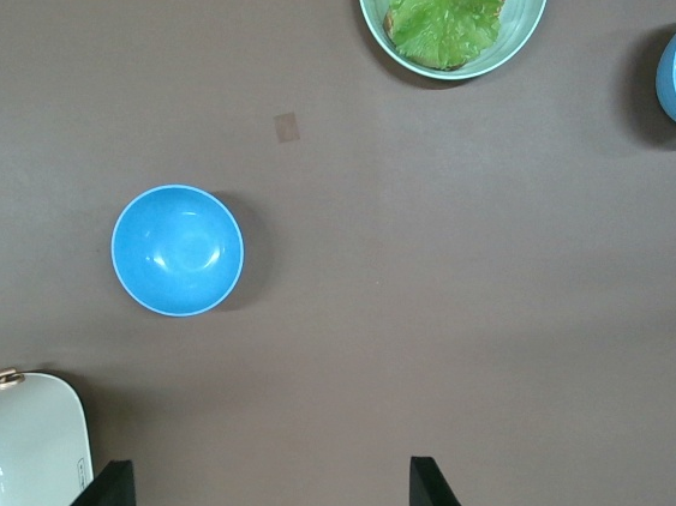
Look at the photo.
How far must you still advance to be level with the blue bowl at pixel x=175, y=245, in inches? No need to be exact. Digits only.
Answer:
14
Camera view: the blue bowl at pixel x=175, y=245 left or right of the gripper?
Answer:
left
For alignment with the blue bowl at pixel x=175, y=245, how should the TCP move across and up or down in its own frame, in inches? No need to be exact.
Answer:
left 5 and up 3
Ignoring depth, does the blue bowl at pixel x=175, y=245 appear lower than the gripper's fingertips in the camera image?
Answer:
no
